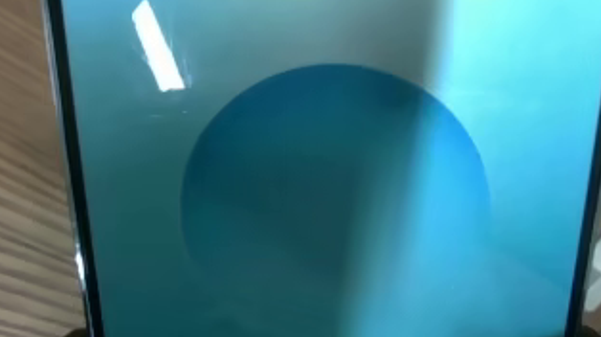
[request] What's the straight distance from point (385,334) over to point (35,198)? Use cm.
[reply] approx. 20.1 cm
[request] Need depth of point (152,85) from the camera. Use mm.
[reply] approx. 78 mm
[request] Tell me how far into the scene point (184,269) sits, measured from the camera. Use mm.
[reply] approx. 87 mm
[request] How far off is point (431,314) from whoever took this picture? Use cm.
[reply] approx. 8.8 cm
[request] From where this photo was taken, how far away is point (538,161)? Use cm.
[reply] approx. 7.9 cm
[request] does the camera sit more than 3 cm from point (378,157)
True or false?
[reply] true
